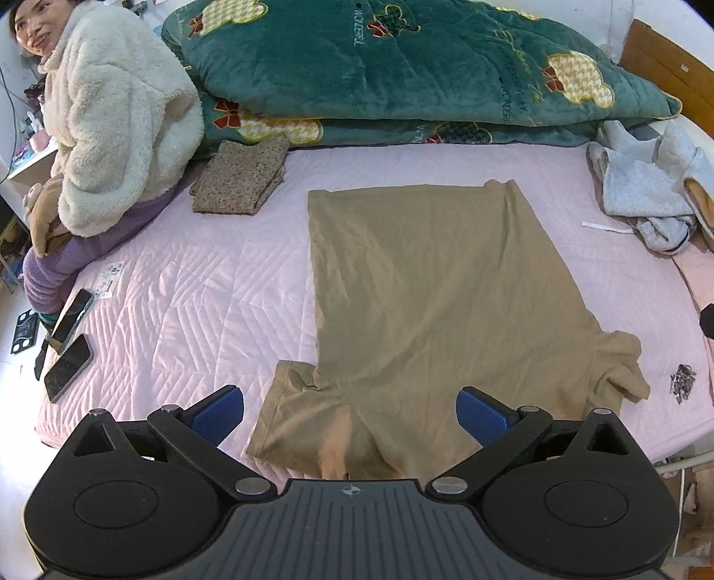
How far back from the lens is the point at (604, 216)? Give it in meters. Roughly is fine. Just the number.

0.61

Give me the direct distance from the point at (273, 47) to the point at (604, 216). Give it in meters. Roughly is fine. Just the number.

0.86

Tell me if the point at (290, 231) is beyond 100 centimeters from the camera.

nope

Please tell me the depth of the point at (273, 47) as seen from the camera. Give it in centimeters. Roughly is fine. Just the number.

56

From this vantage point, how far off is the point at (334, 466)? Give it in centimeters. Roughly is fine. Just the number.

41

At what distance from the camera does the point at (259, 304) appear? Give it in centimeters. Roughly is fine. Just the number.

55

